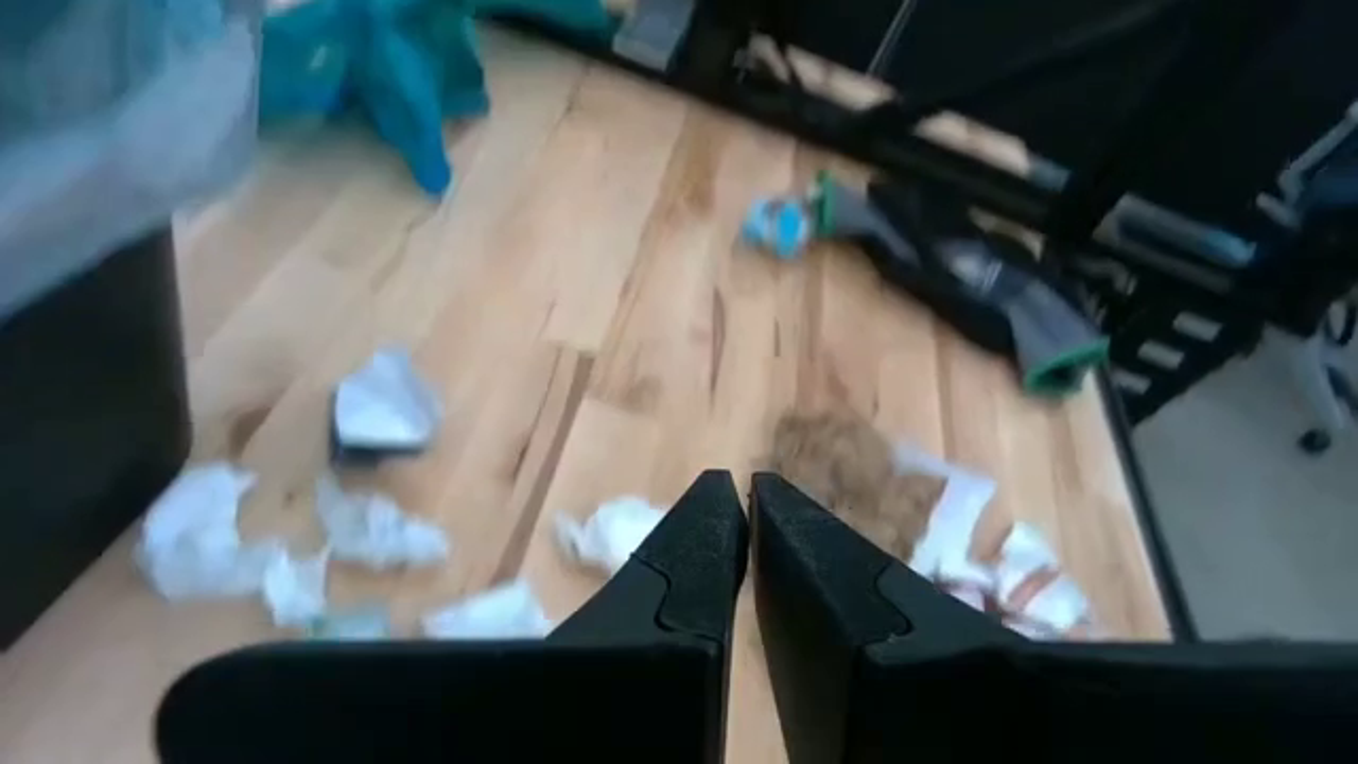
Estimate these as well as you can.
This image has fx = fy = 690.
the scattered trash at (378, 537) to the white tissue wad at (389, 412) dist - 0.06 metres.
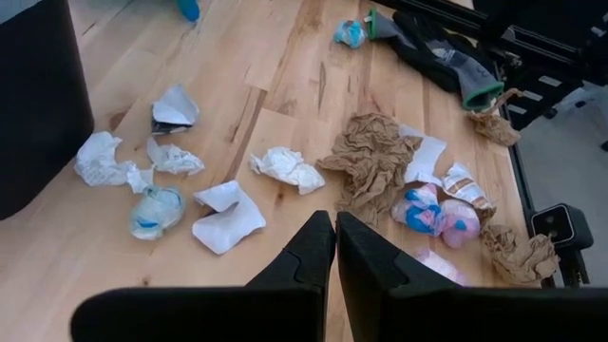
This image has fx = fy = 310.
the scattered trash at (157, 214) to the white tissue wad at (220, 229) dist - 0.06 metres.
